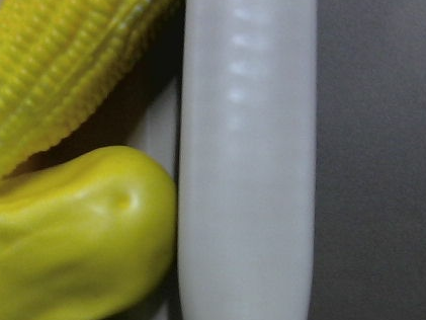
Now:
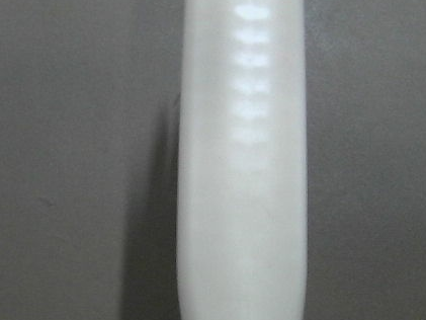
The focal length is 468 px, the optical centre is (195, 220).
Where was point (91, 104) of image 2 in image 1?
out of view
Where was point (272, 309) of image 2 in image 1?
moved
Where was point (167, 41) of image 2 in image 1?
out of view
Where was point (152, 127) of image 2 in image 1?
out of view
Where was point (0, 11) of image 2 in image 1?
out of view
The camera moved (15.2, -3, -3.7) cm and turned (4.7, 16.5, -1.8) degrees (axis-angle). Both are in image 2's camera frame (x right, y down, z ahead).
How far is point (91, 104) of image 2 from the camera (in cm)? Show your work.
Same point in image 1: out of view, so can't triangulate
Depth ≈ 25.1 cm
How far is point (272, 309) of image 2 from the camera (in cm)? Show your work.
Same point in image 1: it moved, so can't triangulate
Depth ≈ 12.7 cm
